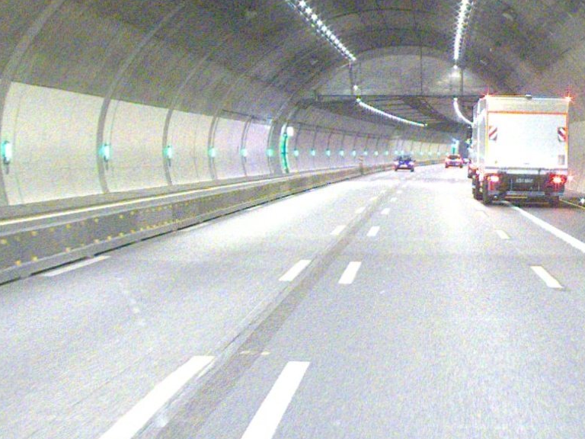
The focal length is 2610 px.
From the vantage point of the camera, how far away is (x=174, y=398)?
52.9 ft

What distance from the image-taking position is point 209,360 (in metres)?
18.8

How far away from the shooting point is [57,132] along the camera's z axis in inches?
2672

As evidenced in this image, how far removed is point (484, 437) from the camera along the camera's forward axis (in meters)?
14.4

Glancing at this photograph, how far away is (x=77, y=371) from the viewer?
1822 cm

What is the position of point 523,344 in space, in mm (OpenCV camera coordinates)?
(1913, 1024, 21587)

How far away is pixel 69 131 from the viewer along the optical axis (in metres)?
69.7

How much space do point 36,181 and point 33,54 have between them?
13.9 feet

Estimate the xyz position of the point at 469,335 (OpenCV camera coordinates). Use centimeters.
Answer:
(152, 99, 2240)

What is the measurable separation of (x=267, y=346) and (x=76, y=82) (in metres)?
48.7

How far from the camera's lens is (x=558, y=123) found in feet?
257

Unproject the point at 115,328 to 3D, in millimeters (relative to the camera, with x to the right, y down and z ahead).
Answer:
(-1515, 927, 22542)

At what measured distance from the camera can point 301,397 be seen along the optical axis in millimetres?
16405

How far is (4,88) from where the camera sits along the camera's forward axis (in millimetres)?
58853
